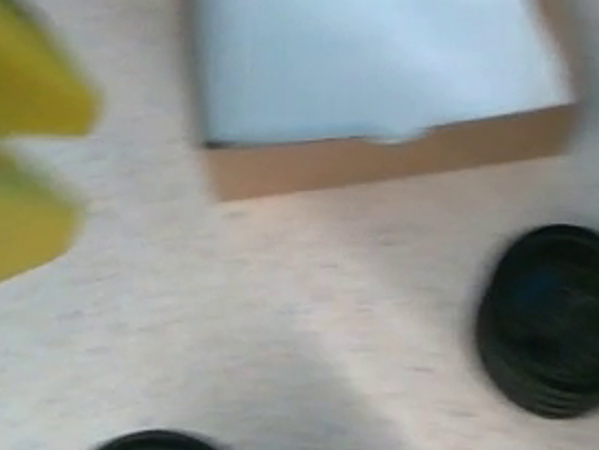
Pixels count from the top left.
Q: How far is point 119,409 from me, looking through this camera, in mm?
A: 454 millimeters
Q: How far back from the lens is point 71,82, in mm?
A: 278 millimeters
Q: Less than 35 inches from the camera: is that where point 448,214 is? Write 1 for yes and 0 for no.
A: 1
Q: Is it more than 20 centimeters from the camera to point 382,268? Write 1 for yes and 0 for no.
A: 1
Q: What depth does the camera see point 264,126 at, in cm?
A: 49 centimeters
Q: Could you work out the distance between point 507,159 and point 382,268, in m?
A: 0.10 meters
